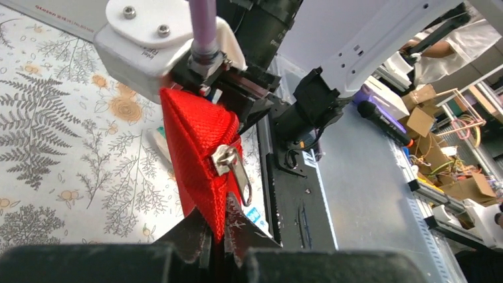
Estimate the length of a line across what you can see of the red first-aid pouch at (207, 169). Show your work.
Physical size ~ 5.2 cm
Edge pixels: (197, 96), (218, 242)
Size in pixels = sqrt((218 - 197)**2 + (242 - 96)**2) = 148 px
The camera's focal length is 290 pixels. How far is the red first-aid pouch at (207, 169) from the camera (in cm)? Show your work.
Distance from the camera = focal length * physical size / size in pixels = 290 * 5.2 / 148 = 10.2 cm
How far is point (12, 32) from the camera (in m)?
0.369
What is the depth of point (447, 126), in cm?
349.6
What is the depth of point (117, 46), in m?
0.122
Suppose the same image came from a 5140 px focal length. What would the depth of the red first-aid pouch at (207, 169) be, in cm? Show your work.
Distance from the camera = focal length * physical size / size in pixels = 5140 * 5.2 / 148 = 180.6 cm
